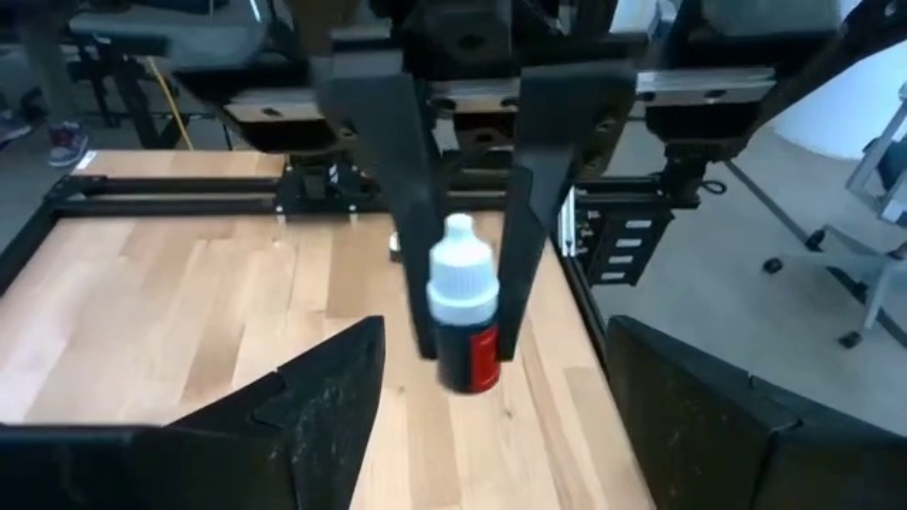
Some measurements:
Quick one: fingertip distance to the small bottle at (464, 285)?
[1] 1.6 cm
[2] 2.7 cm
1
